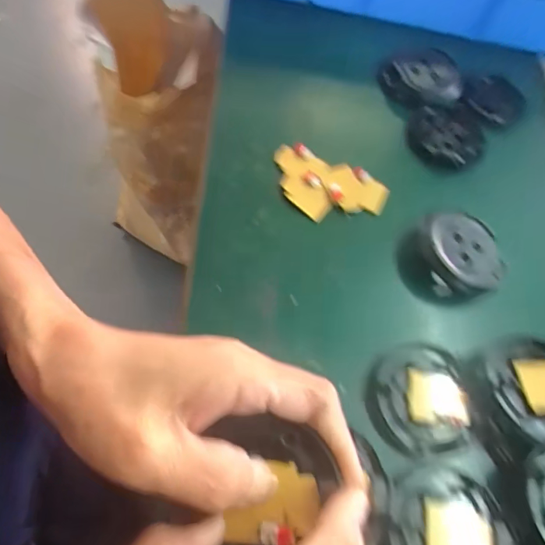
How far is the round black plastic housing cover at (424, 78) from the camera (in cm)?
41.2
